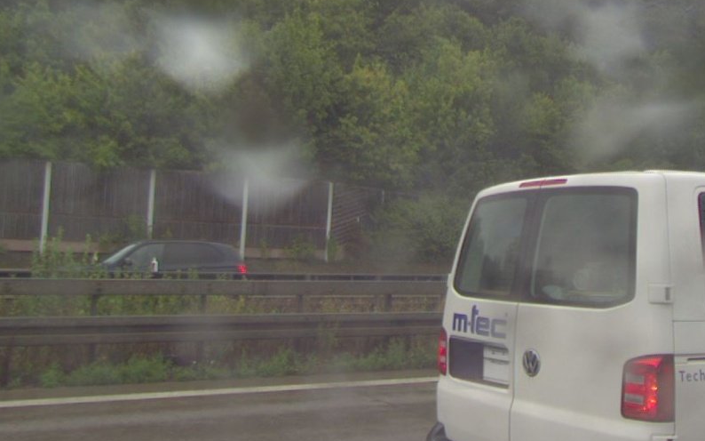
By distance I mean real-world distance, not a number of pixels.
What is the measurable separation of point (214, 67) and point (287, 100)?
343 centimetres

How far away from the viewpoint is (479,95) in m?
45.8

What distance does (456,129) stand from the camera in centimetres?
4593

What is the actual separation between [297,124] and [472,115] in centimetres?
1045

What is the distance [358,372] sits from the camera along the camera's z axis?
3358mm

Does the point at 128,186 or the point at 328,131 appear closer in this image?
the point at 128,186

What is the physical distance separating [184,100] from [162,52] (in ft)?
8.50

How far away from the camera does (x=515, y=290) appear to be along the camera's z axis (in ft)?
11.1

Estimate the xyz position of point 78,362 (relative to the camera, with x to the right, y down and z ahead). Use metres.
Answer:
(-3.02, 1.50, 9.75)

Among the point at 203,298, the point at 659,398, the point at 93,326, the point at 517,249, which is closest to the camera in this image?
the point at 517,249

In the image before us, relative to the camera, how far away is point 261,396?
10951 mm

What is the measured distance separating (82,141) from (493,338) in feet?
110

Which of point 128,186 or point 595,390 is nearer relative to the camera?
point 595,390

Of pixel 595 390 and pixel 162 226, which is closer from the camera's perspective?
pixel 595 390

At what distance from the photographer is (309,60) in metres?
39.9

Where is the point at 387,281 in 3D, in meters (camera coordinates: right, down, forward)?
(0.14, 0.23, 3.46)

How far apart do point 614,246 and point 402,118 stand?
134ft

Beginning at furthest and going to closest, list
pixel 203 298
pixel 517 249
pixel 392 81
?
pixel 392 81, pixel 203 298, pixel 517 249

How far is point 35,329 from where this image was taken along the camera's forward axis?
9.81 meters

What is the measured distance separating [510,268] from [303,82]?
36341 millimetres

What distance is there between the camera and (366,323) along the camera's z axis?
3383 mm

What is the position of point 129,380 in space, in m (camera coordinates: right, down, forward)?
(-2.52, 1.74, 9.96)

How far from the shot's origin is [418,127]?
45.6 meters
